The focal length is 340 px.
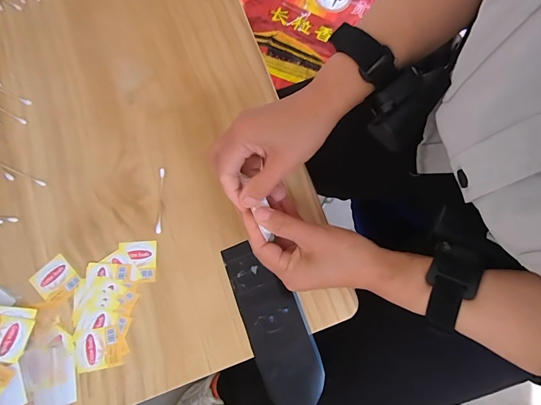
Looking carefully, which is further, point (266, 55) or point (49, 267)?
point (266, 55)

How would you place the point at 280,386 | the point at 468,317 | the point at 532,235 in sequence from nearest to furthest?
the point at 532,235 → the point at 468,317 → the point at 280,386

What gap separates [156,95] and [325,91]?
232mm

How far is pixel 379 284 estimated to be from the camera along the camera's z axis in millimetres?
266

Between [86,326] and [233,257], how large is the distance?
159mm

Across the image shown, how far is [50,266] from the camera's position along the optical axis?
38.1 centimetres

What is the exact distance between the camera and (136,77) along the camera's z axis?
42.6 cm

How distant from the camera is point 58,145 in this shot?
0.409m

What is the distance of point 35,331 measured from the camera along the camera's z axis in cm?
36.2

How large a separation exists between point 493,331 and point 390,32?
0.233 meters

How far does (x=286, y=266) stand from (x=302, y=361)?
12.4 cm

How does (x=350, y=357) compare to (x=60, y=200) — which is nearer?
(x=350, y=357)

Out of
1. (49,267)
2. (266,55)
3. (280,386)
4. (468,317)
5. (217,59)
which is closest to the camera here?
(468,317)

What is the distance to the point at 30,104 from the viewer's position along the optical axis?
1.390 ft

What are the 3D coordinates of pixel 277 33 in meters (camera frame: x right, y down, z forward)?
(0.024, -0.502, 1.011)

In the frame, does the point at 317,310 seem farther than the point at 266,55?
No

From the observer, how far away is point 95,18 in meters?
0.452

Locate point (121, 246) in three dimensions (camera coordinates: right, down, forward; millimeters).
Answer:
(-156, 47, 379)

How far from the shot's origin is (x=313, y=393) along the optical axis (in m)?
0.338

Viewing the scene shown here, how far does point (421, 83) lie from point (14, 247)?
43.2 centimetres

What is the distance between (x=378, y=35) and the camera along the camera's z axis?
9.99 inches

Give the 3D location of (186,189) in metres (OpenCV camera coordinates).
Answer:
(-0.091, -0.014, 0.385)

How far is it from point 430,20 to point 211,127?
0.253 m
